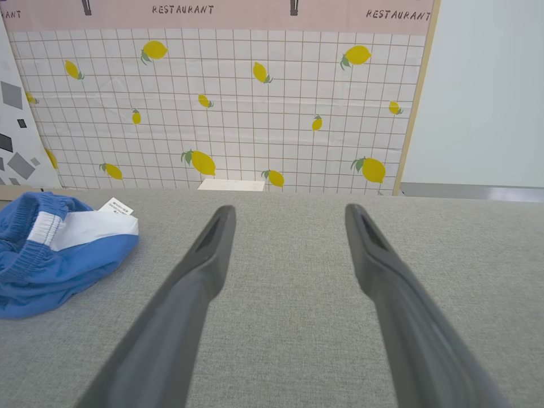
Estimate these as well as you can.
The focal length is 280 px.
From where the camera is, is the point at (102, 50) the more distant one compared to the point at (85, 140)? no
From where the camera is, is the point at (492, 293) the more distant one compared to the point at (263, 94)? no
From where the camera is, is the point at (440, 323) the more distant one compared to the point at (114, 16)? no
